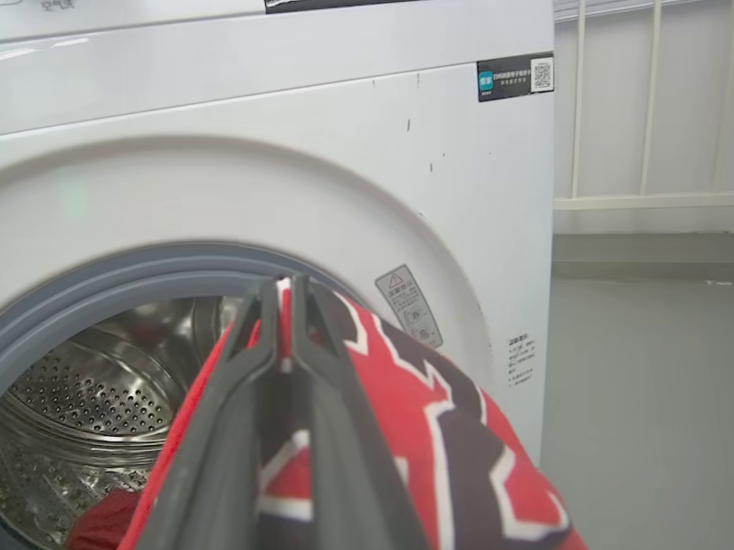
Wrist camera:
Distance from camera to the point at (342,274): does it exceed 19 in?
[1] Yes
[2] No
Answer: 2
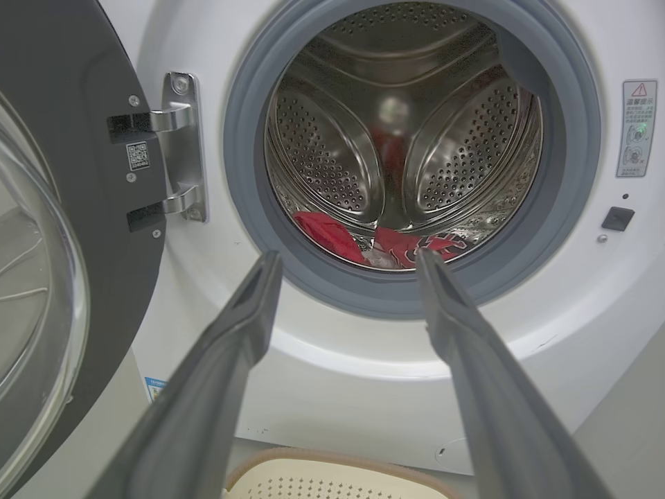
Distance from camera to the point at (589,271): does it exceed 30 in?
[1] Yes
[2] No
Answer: 2
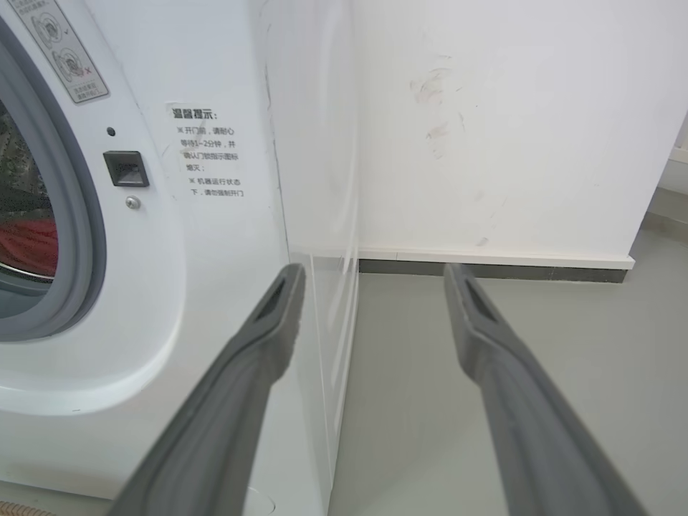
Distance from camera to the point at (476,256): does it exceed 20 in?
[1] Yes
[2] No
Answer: 1
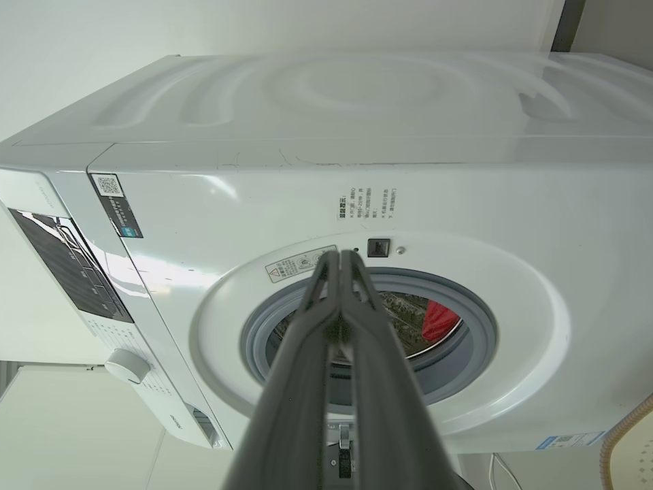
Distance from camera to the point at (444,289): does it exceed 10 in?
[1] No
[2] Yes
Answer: 2
